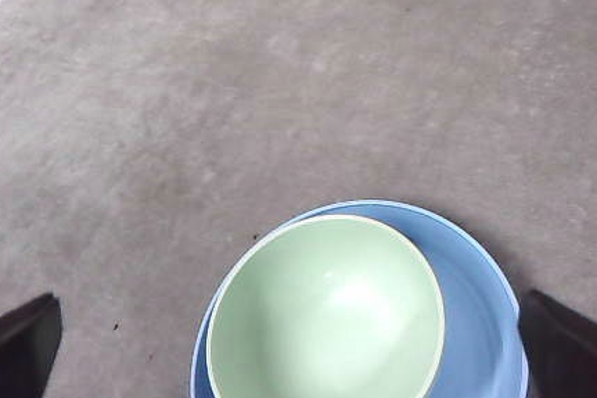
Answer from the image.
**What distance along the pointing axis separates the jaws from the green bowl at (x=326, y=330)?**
Approx. 8.9 inches.

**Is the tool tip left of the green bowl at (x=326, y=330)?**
Yes.

